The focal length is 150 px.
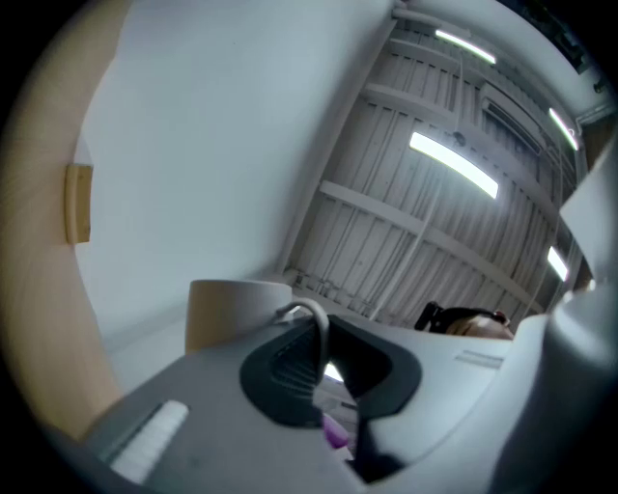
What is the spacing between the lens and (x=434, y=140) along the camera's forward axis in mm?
977

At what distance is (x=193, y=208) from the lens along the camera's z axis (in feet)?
1.899

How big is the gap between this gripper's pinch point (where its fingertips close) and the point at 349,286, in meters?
1.906

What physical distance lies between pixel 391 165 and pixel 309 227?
1302mm

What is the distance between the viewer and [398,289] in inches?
67.18

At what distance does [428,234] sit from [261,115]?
1.826 metres

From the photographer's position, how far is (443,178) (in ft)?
4.525

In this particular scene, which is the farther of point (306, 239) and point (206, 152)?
point (306, 239)

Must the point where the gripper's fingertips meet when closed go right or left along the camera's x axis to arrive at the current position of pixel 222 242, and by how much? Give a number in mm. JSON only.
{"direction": "left", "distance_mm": 618}

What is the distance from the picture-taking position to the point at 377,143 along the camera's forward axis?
5.126ft

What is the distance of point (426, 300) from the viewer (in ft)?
5.255

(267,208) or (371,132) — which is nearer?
(267,208)

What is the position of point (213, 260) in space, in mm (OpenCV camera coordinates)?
(-669, 111, 827)

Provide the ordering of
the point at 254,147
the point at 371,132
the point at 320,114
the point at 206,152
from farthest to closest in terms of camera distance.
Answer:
the point at 371,132, the point at 320,114, the point at 254,147, the point at 206,152

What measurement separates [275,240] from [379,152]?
165.1 centimetres

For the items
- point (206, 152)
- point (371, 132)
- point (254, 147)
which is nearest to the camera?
point (206, 152)

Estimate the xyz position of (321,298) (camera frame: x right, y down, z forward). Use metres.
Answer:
(0.063, 0.762, 1.941)

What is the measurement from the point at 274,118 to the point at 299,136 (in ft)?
1.108

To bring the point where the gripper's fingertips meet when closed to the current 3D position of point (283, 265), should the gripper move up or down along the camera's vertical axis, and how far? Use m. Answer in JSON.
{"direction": "down", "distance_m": 0.208}

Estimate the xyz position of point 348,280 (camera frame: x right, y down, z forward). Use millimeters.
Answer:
(423, 488, 1887)

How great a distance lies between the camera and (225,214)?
778mm

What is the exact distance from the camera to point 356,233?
178.4cm

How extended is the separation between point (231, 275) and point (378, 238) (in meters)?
1.625

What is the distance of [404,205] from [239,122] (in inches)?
70.06

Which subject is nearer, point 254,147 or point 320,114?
point 254,147

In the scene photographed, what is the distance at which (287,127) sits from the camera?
86.1 centimetres

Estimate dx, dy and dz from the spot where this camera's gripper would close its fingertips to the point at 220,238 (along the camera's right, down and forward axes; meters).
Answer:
(-0.613, -0.086, 0.706)
